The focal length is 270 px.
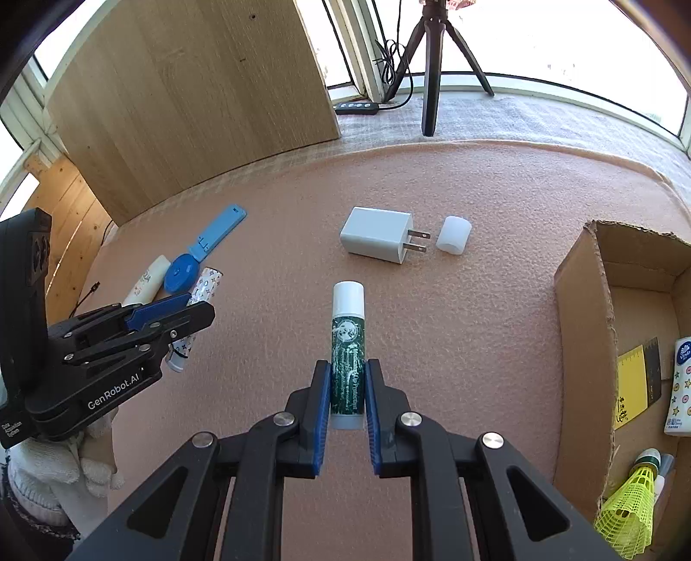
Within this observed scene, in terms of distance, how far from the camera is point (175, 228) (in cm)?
32.4

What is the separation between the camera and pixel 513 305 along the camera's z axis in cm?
15.8

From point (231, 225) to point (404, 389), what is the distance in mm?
244

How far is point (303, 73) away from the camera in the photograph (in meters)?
0.229

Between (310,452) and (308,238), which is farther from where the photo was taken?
(308,238)

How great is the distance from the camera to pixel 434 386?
15.3 cm

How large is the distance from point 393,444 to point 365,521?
4.41 inches

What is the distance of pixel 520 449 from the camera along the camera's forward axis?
0.118 meters

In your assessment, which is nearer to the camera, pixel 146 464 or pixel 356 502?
pixel 356 502

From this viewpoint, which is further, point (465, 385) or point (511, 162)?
point (511, 162)

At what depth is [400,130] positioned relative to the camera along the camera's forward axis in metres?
0.283

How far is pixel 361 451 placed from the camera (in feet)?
0.480

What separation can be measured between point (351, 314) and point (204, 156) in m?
0.377

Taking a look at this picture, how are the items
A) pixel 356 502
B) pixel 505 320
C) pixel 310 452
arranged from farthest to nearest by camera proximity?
pixel 505 320
pixel 356 502
pixel 310 452

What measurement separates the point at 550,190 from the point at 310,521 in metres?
0.344

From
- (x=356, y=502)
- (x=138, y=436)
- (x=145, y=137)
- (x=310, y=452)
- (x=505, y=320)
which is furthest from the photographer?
(x=145, y=137)

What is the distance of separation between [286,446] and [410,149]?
0.291m

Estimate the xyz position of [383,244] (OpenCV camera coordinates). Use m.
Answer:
(0.026, -0.038, 0.184)

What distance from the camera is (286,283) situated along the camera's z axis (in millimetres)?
218

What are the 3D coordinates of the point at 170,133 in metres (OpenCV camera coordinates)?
(-0.272, -0.255, 0.283)

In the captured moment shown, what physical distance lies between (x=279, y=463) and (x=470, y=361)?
0.133 m

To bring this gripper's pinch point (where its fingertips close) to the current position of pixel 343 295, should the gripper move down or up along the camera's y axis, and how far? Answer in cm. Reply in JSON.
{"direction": "up", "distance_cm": 3.8}

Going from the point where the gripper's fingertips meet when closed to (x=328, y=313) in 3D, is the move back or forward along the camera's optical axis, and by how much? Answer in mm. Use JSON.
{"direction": "forward", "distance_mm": 66}

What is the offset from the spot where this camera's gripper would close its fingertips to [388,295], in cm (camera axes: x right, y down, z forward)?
(2.8, -3.9, 5.9)

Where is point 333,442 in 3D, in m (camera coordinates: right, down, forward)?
(-0.009, 0.092, 0.153)

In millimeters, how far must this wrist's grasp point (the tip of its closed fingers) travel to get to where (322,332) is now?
65

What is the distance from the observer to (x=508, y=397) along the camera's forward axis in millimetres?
135
